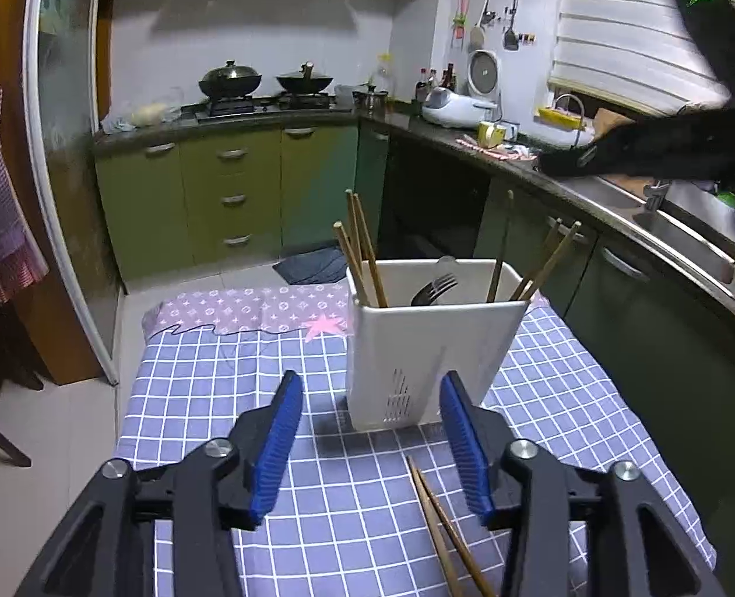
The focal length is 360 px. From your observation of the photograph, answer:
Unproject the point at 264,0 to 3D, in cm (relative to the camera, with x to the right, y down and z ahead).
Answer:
(-58.0, -165.7, 142.2)

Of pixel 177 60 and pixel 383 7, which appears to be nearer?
pixel 177 60

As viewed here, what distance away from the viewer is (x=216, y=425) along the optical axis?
0.320 meters

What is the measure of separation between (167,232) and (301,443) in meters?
1.543

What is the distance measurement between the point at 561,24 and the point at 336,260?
1.705m

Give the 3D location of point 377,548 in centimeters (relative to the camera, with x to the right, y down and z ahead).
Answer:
(0.8, 20.3, 24.0)

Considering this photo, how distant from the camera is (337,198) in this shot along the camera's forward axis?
1.837 metres

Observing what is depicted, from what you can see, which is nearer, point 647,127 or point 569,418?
point 647,127

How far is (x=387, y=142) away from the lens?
4.791 feet

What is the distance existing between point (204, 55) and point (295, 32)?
0.541 metres

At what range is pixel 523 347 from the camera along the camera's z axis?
45.2 cm

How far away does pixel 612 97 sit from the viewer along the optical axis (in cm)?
102.6

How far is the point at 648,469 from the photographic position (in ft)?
0.938

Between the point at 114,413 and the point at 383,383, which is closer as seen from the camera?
the point at 383,383

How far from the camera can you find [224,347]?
1.341 ft

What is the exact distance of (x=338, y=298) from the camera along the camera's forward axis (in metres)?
0.507

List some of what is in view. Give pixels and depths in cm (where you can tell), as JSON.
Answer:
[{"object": "white utensil holder", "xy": [432, 341], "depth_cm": 26.5}, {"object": "blue checked tablecloth", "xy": [233, 382], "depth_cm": 36.8}, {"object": "pink patterned cloth", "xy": [250, 309], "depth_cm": 47.0}, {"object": "dark fork", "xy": [435, 287], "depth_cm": 30.2}, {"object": "sink", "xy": [681, 229]}]

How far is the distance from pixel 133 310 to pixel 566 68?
2.317 meters
